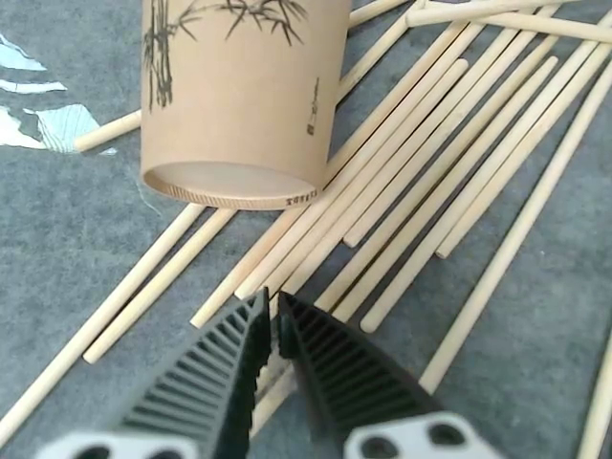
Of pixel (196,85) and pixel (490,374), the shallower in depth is pixel (196,85).
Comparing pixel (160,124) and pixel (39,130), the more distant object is pixel (39,130).
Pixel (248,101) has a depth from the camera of 4 inches.
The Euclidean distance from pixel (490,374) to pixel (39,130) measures 7 inches.
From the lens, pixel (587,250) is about 6 inches away.
